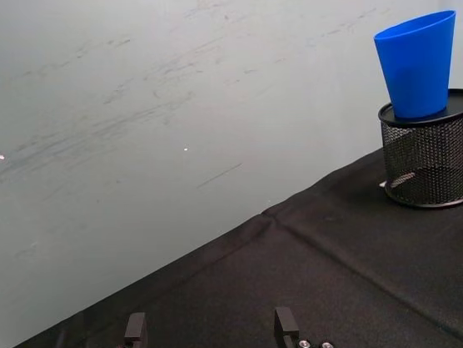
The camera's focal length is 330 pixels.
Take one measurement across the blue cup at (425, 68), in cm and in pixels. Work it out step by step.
True span ≈ 9.4 cm
Edge pixels: (412, 19), (437, 111)
Span in pixels = √((437 − 412)² + (111 − 19)²) = 95 px
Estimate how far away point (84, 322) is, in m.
0.382
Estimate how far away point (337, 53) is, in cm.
76.0
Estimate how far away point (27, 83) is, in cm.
56.7
